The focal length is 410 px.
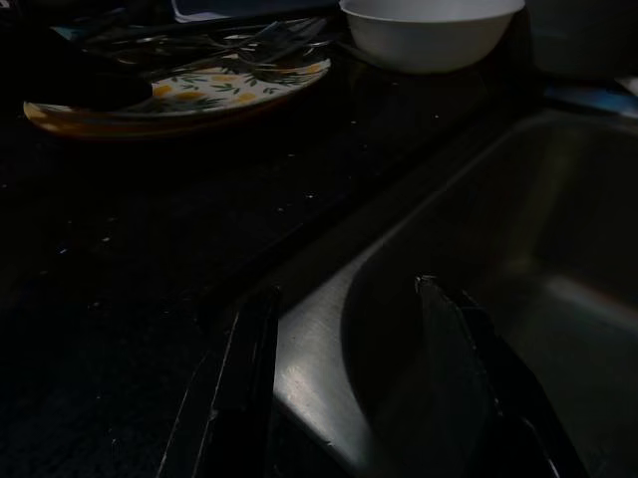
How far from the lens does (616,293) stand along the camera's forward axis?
1.206 feet

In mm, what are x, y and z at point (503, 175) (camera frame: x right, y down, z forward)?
(153, -44, 326)

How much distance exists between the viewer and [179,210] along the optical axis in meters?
0.201

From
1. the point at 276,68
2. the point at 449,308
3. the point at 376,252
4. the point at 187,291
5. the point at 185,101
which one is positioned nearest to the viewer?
the point at 449,308

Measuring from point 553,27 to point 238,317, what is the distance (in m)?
0.362

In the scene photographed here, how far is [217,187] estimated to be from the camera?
21.8cm

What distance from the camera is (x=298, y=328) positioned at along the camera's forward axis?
0.176 m

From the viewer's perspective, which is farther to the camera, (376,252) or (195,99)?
(195,99)

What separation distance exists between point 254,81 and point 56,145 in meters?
0.140

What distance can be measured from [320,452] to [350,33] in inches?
14.09

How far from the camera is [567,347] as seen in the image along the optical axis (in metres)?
0.353

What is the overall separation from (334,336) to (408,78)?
262 mm

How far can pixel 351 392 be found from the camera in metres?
0.151

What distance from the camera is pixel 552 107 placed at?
34.5cm

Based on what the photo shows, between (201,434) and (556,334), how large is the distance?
38.6cm

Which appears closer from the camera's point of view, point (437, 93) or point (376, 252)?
point (376, 252)

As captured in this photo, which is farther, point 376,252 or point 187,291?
point 376,252

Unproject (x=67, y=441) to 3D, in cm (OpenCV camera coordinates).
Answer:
(-7.3, 6.2, 11.5)

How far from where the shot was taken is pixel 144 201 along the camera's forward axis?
0.208 metres

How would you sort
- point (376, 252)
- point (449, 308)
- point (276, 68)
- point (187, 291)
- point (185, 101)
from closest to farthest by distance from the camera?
point (449, 308)
point (187, 291)
point (376, 252)
point (185, 101)
point (276, 68)

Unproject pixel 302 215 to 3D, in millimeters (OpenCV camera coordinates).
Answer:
(-8, -7, 197)

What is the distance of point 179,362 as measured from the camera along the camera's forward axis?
0.134 metres

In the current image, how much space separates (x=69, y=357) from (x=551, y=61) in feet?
1.290
